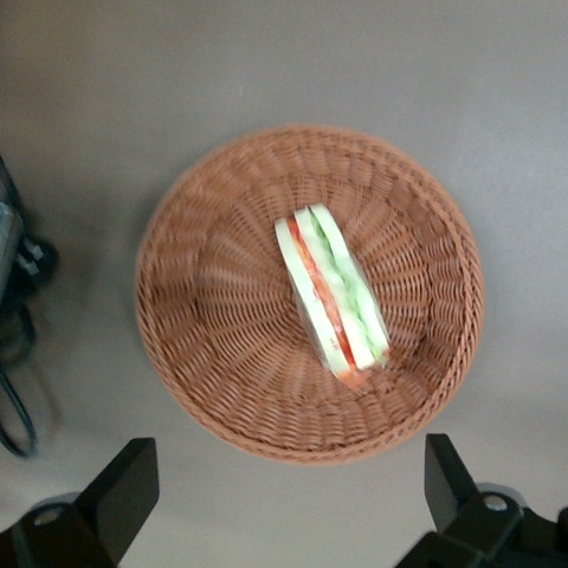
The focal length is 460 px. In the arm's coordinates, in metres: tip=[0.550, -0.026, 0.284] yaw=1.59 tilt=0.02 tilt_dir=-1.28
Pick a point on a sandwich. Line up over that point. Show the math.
Sandwich: pixel (334, 295)
Where the gripper would land: (338, 324)
Error right in the picture ~ -0.004 m
Error up in the picture ~ 0.018 m
Picture right, in the arm's axes = (cos(yaw), sin(yaw)) = (cos(1.59), sin(1.59)) = (-0.019, 1.000)
Picture up, in the arm's axes = (-sin(yaw), cos(yaw)) = (-1.000, -0.019)
Move = error right * picture right + error up * picture up = -0.004 * (-0.019, 1.000) + 0.018 * (-1.000, -0.019) = (-0.018, -0.004) m
Goal = tip + move = (0.550, -0.026) + (-0.018, -0.004) = (0.532, -0.030) m
Distance to move = sqrt((-0.018)**2 + (-0.004)**2) = 0.018 m
Lined up before moving (within 0.02 m)? 0.018 < 0.02, so yes
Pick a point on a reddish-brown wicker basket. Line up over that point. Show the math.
Reddish-brown wicker basket: pixel (228, 348)
Where the gripper would land: (338, 324)
Error right in the picture ~ -0.109 m
Error up in the picture ~ -0.049 m
Picture right, in the arm's axes = (cos(yaw), sin(yaw)) = (cos(1.59), sin(1.59)) = (-0.019, 1.000)
Picture up, in the arm's axes = (-sin(yaw), cos(yaw)) = (-1.000, -0.019)
Move = error right * picture right + error up * picture up = -0.109 * (-0.019, 1.000) + (-0.049) * (-1.000, -0.019) = (0.051, -0.108) m
Goal = tip + move = (0.550, -0.026) + (0.051, -0.108) = (0.601, -0.134) m
Distance to move = sqrt(0.051**2 + (-0.108)**2) = 0.119 m
Lined up before moving (within 0.02 m)? 0.119 >= 0.02, so no
